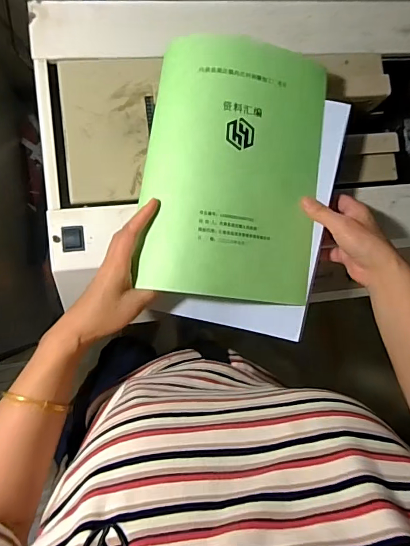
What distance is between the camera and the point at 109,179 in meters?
0.519

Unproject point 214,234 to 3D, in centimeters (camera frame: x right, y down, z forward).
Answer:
(1.0, -4.2, 45.4)

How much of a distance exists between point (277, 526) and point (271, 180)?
361 millimetres

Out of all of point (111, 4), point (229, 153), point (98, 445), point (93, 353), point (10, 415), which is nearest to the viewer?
point (98, 445)

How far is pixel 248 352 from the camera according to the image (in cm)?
140.6

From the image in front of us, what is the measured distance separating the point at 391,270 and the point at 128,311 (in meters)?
0.277

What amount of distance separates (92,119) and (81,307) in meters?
0.254

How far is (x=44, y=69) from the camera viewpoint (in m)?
0.520

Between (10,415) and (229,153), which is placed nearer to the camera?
(10,415)

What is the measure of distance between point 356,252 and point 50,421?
14.07 inches

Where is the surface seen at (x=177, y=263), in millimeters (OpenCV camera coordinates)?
(-30, -10, 450)

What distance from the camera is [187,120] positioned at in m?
0.461

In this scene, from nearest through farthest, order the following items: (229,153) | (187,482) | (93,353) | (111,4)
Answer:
(187,482)
(229,153)
(111,4)
(93,353)

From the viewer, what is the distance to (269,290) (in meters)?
0.472

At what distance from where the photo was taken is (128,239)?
1.425ft

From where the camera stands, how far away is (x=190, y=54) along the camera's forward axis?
0.471m

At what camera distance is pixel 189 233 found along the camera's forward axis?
0.449 metres

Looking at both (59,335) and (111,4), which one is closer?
(59,335)

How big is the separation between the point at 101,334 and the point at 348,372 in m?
1.107

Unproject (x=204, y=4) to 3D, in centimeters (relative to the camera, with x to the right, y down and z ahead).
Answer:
(-0.1, -36.4, 56.1)

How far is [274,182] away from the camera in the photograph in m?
0.486

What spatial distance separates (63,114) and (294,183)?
29.8 centimetres

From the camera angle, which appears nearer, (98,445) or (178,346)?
(98,445)
